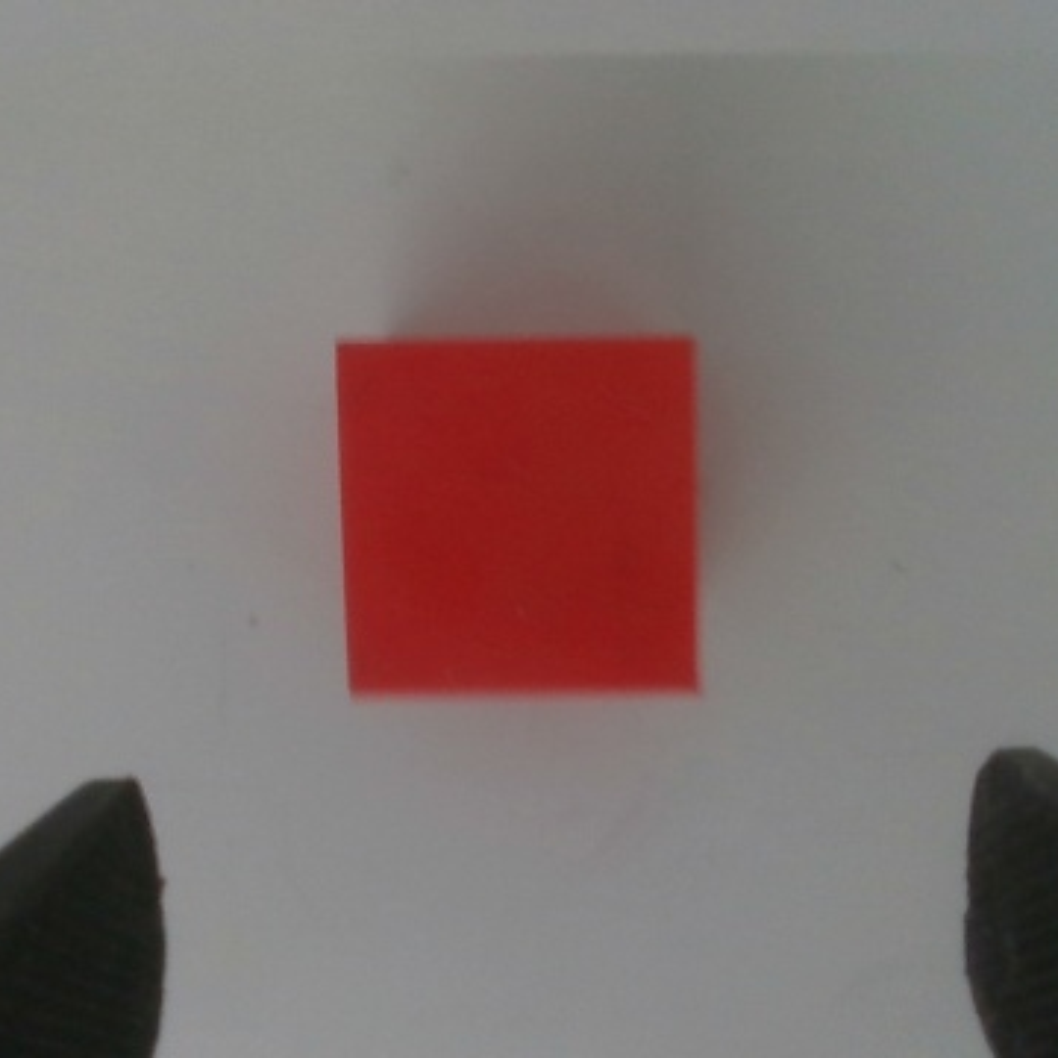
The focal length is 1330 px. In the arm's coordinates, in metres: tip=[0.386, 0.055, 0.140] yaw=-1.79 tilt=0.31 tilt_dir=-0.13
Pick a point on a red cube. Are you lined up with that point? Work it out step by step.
Red cube: pixel (521, 515)
Going straight down, the gripper lands at: (586, 714)
Offset right in the image ~ -0.007 m
Offset up in the image ~ 0.027 m
Image right, in the arm's axes = (cos(yaw), sin(yaw)) = (cos(-1.79), sin(-1.79)) = (-0.217, -0.976)
Image up, in the arm's axes = (-sin(yaw), cos(yaw)) = (0.976, -0.217)
Move = offset right * image right + offset up * image up = -0.007 * (-0.217, -0.976) + 0.027 * (0.976, -0.217) = (0.028, 0.001) m
Goal = tip + move = (0.386, 0.055) + (0.028, 0.001) = (0.414, 0.056) m
Length of the move = sqrt(0.028**2 + 0.001**2) = 0.028 m
Lined up (within 0.02 m)? 0.028 >= 0.02, so no
